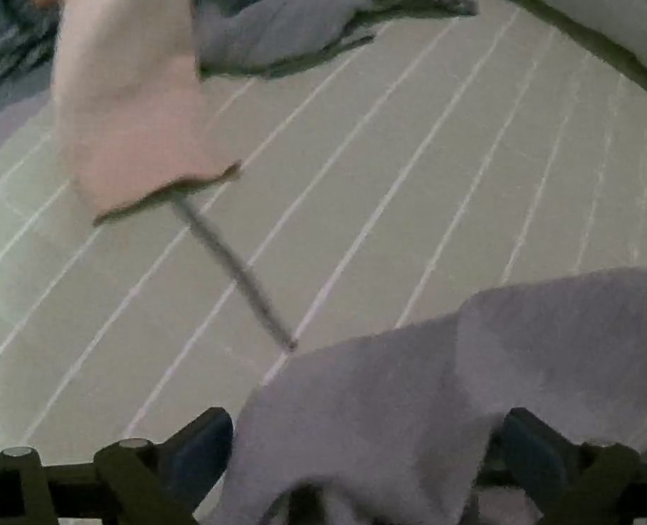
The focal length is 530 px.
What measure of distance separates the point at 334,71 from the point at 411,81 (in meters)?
0.05

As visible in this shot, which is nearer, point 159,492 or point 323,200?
point 159,492

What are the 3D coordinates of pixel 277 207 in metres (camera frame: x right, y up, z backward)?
(-0.024, 0.028, -0.273)

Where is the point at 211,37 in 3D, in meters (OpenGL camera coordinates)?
(-0.072, 0.139, -0.303)

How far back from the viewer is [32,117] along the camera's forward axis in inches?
11.23

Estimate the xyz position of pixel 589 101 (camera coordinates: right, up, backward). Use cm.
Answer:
(21.2, 13.3, -37.5)

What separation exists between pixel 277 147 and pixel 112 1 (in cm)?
12.8

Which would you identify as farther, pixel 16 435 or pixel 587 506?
pixel 16 435

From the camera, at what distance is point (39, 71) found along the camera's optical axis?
30.6 centimetres

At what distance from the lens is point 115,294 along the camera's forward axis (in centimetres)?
23.6

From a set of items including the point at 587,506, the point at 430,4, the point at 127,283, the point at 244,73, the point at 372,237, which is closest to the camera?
the point at 587,506

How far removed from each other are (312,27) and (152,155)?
137 millimetres

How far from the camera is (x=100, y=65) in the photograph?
25.8 centimetres

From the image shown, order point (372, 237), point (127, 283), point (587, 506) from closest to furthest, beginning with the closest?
point (587, 506), point (127, 283), point (372, 237)

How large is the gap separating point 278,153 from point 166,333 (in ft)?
0.40

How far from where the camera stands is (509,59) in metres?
0.38

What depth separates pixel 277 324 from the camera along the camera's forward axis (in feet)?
0.79

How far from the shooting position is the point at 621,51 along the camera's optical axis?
435 millimetres

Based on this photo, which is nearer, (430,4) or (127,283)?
(127,283)

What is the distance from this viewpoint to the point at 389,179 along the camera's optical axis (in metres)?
0.29

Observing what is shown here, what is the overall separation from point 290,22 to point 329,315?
19.3cm

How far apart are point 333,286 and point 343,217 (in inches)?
1.64

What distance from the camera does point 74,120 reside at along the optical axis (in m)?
0.26
